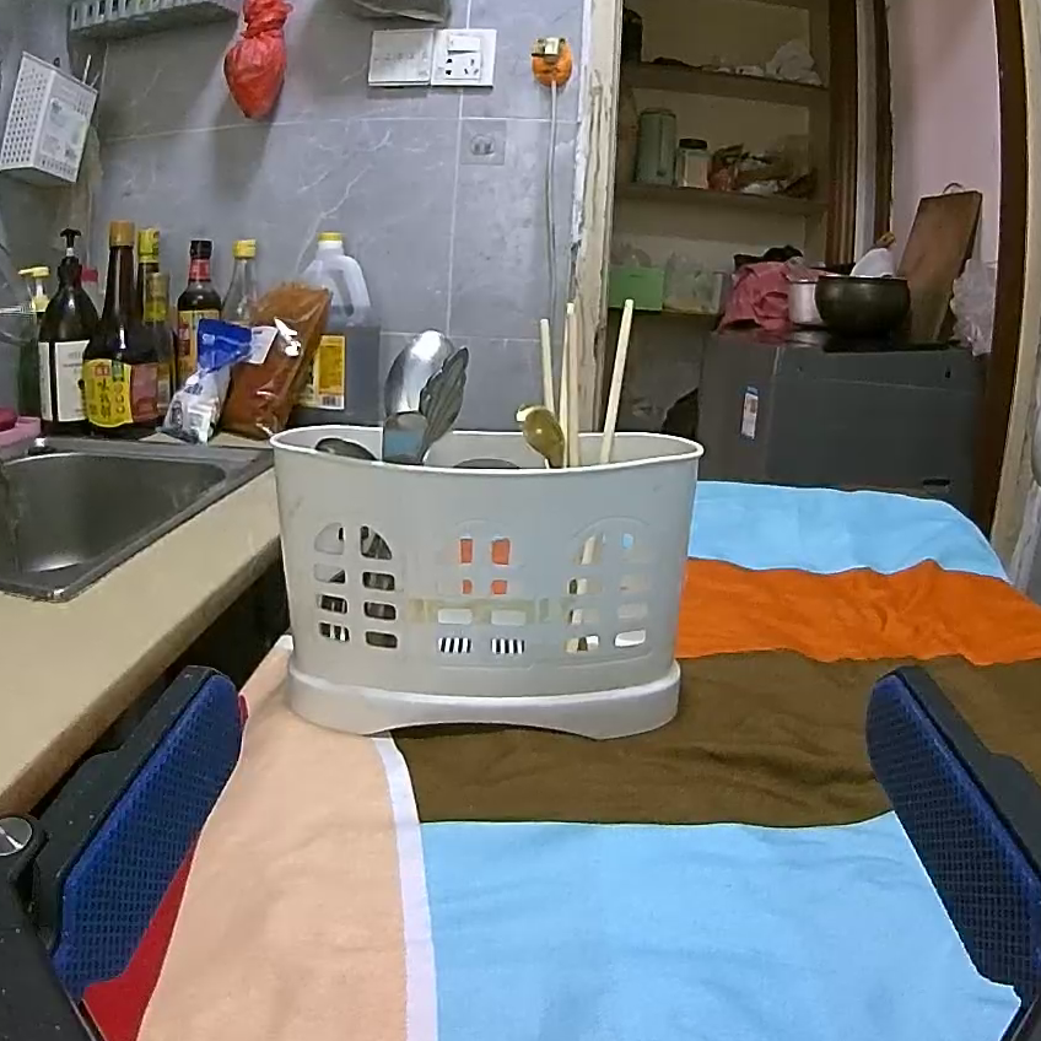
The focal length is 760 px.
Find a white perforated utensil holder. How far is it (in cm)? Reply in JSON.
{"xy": [486, 584], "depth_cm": 30.6}
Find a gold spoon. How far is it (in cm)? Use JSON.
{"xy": [541, 427], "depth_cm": 35.1}
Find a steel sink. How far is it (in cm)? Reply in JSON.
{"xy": [100, 511], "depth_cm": 77.4}
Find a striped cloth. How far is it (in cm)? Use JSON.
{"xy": [664, 959], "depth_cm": 18.9}
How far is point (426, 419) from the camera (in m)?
0.348
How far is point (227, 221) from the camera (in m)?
0.976
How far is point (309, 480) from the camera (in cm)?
30.2
